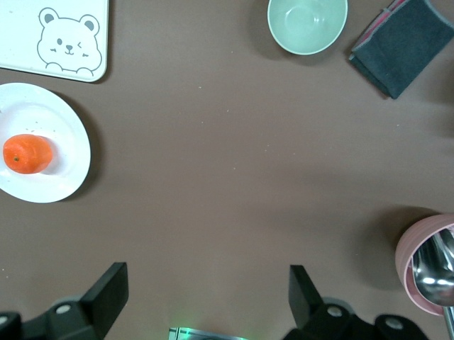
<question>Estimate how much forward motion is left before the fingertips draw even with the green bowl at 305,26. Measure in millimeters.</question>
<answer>325 mm or so.</answer>
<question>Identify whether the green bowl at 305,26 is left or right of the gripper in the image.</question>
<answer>My answer: right.</answer>
